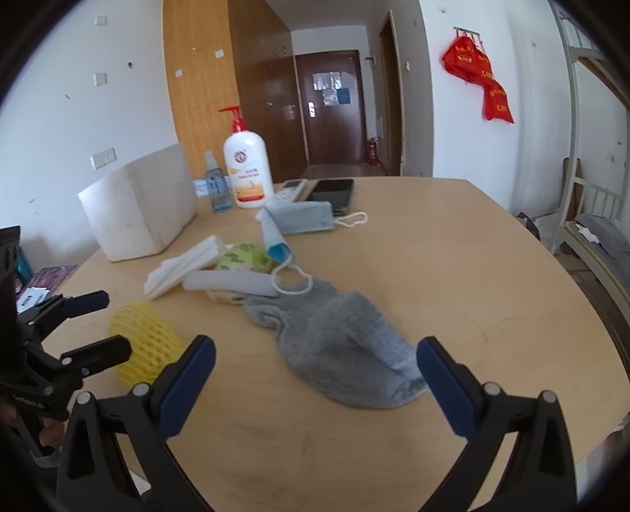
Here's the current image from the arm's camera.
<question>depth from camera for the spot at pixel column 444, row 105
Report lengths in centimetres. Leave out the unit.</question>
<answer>109</answer>
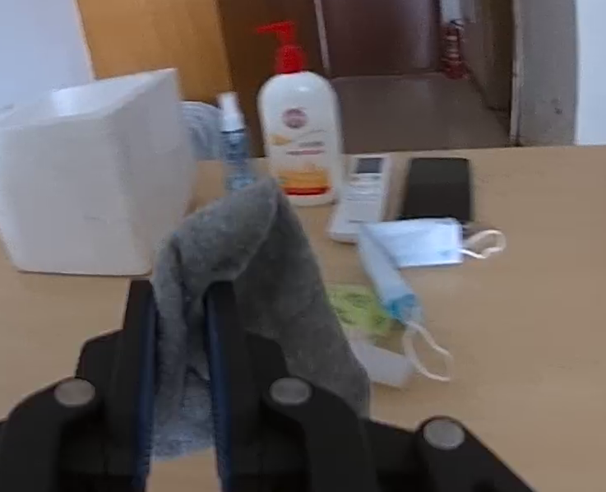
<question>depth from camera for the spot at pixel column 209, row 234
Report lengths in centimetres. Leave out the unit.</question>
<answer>11</answer>
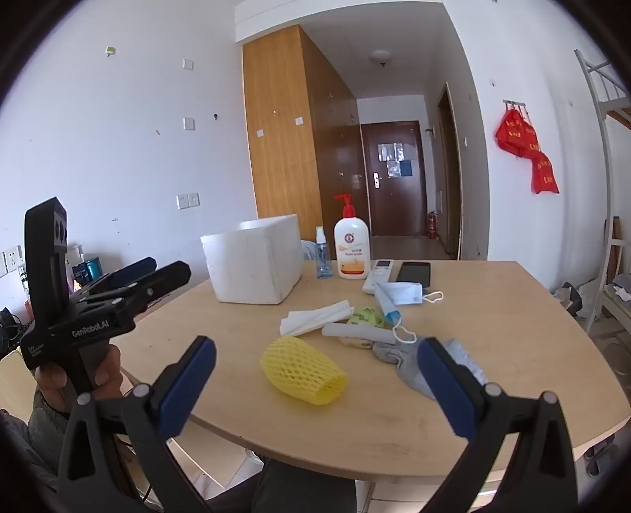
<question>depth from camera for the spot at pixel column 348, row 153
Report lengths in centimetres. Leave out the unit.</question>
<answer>276</answer>
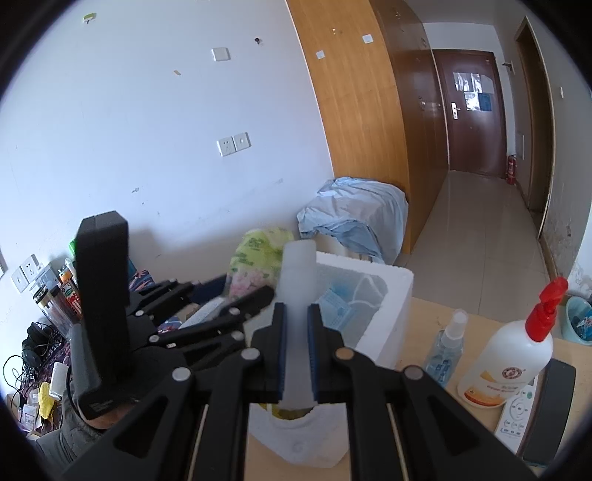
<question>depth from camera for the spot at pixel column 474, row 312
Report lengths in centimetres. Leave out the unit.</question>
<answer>99</answer>
